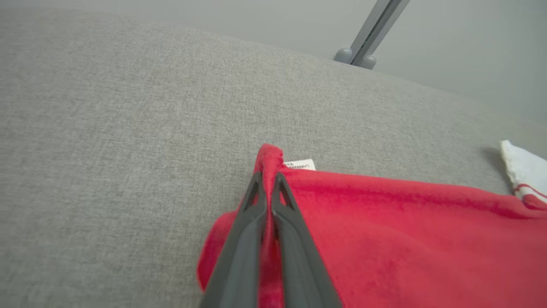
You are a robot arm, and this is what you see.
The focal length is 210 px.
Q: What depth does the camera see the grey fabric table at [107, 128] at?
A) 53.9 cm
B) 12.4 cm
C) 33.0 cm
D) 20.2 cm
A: B
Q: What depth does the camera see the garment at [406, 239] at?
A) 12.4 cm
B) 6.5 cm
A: A
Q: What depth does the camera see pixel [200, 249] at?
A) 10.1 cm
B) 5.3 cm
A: A
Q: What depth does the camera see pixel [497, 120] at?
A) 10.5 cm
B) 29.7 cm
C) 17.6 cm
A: B
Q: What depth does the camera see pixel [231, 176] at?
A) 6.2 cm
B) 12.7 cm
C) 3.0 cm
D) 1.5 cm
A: B
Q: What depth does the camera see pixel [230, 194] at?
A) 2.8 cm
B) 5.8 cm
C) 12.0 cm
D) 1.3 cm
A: C
